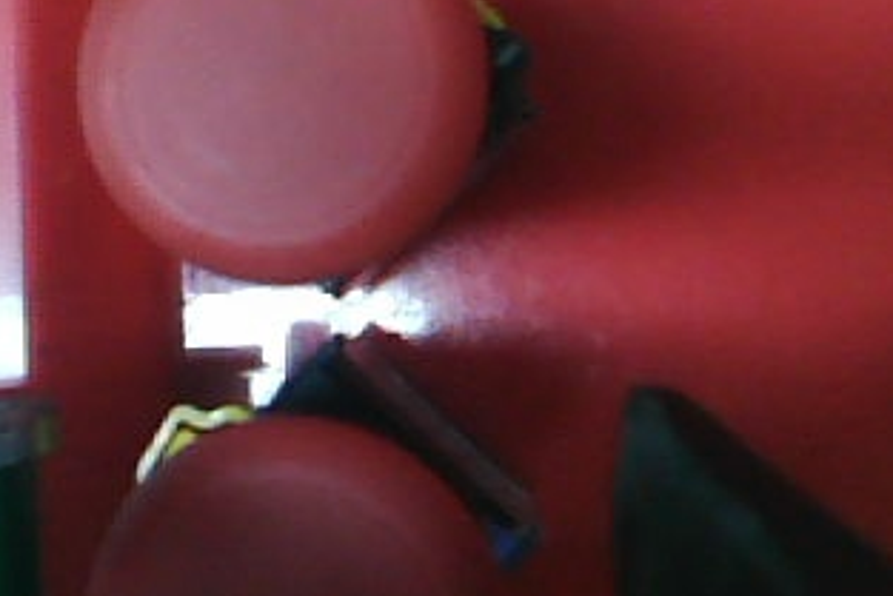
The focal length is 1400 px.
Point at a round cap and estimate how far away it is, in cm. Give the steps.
Pixel: (283, 86)
Edge pixels: (81, 79), (486, 79)
Apparent size = 486 − 81 = 405 px
True size ≈ 3.9 cm
Depth = focal length × true size / apparent size = 1400 × 3.9 / 405 = 13.5 cm
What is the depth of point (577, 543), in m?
0.193
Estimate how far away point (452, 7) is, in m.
0.130
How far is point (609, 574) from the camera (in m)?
0.192
